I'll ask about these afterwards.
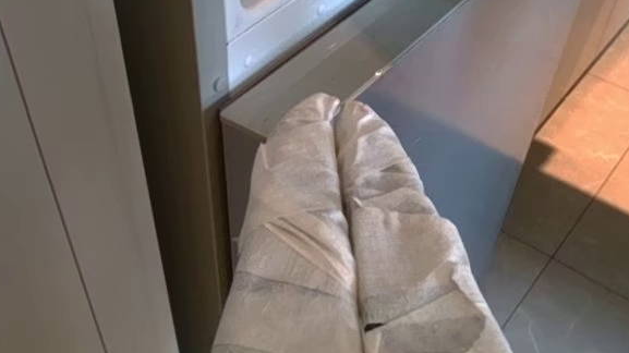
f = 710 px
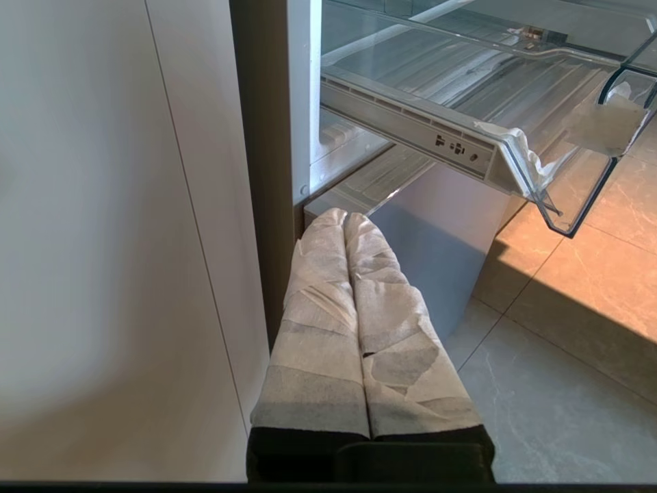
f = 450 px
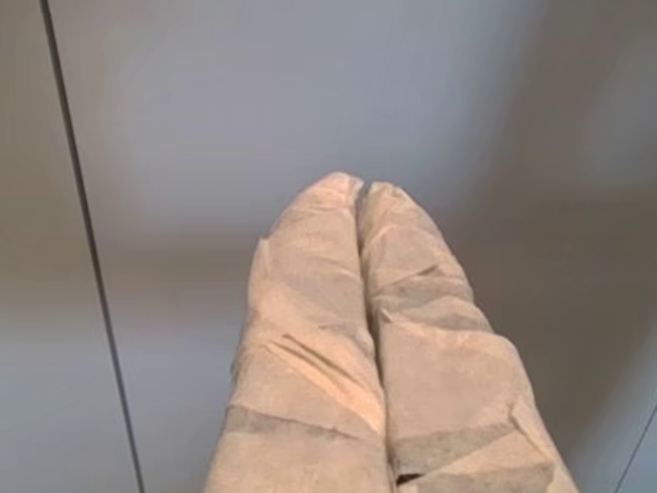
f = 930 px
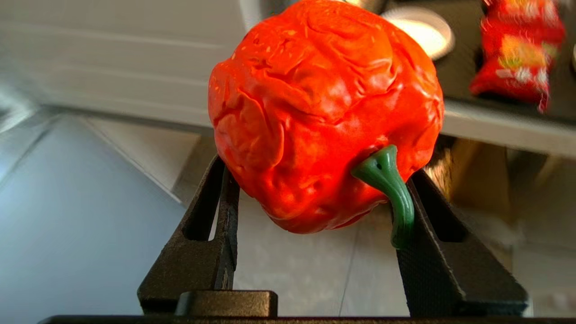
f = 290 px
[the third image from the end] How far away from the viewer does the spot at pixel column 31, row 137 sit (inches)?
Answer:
9.5
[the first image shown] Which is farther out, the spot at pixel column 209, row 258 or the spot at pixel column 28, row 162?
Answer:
spot at pixel column 209, row 258
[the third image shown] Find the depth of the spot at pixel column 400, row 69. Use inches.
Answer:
21.5
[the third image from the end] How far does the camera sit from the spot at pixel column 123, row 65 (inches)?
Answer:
10.3
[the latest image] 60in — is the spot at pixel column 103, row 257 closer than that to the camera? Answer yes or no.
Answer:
yes
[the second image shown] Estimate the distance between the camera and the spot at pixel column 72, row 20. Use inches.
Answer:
8.9
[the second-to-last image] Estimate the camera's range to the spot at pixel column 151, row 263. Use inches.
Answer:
24.6
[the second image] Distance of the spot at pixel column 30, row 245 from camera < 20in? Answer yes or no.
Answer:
yes
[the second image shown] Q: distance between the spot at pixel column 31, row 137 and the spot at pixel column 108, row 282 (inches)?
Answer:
5.0
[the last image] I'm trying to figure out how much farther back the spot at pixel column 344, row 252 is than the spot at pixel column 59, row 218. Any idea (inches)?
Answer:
17.8
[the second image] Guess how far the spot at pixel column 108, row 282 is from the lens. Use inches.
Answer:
13.1
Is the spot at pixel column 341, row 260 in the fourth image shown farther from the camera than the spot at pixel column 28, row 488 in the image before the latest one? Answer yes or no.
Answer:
yes
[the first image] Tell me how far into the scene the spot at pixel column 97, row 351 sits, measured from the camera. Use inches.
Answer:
19.7
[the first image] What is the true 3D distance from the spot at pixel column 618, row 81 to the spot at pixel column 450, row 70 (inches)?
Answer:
49.0
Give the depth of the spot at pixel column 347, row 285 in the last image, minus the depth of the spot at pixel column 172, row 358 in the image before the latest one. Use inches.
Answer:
14.3
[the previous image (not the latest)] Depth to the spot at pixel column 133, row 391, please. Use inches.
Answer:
28.4
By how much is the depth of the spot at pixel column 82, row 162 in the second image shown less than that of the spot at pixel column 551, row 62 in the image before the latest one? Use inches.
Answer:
11.4
